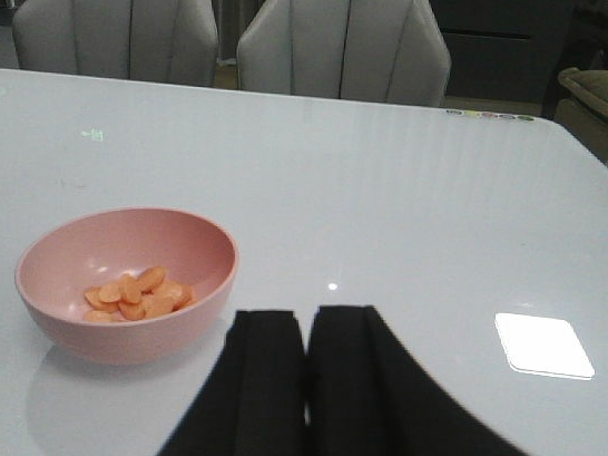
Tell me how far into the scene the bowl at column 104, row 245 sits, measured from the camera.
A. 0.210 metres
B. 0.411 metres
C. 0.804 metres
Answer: B
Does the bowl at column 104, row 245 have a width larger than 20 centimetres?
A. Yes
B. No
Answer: B
